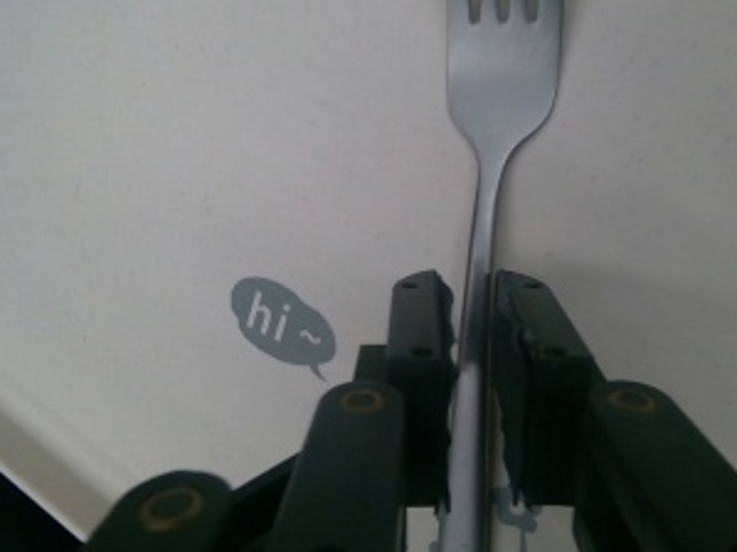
Distance from the spot at pixel [321, 67] to the spot at pixel [602, 328], in inches? Roughly is fine.
About 3 in.
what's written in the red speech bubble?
Bubble's grey, not red; says "hi ~".
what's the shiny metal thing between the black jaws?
It's a fork.
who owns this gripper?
Can't tell from the photo.
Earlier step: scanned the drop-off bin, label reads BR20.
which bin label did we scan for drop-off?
The drop-off bin label was BR20.
